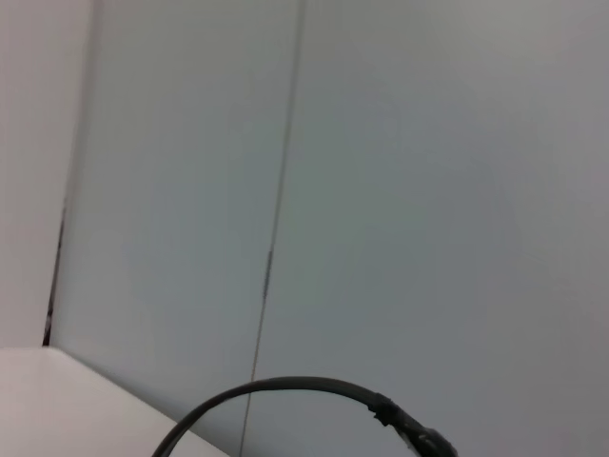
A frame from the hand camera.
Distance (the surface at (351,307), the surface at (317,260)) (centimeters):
5.7
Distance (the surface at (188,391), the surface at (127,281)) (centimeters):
16.4
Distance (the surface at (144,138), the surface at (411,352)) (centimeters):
42.7
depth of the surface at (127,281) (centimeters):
70.8
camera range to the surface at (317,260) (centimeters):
52.9
